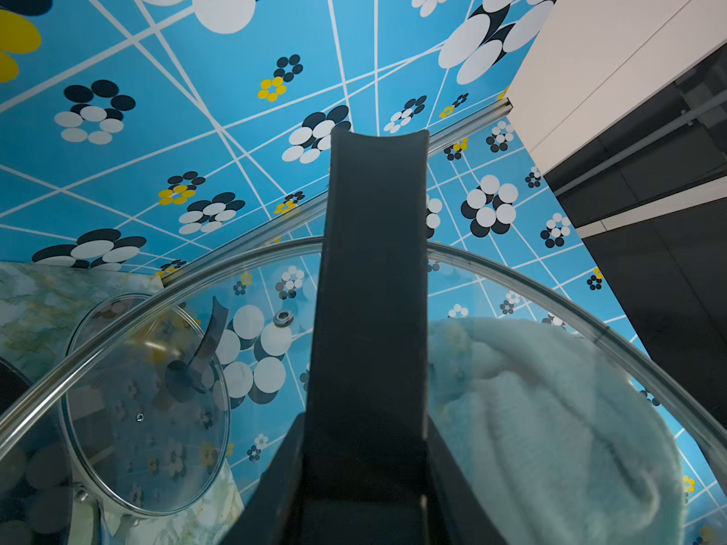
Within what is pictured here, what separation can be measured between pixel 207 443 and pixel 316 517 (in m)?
0.56

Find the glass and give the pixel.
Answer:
(543, 401)

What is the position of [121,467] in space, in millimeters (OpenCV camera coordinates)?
(-293, 219, 373)

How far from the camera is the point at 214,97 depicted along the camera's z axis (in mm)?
367

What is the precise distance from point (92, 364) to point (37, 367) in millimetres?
368

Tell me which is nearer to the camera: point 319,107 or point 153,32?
point 153,32

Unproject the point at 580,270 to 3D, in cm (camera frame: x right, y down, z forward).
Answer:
(52.0, -0.7, 74.6)

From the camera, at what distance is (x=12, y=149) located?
300 millimetres

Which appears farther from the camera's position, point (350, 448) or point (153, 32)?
point (153, 32)

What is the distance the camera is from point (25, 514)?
0.29 metres

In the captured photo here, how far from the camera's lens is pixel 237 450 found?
0.75 meters

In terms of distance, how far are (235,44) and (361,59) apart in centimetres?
18.1

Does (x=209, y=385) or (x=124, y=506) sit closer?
(x=124, y=506)

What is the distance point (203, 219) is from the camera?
60.1cm

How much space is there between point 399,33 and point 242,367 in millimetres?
737

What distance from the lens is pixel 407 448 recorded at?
0.267ft

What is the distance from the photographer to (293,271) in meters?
0.79

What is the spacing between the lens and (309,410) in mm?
83
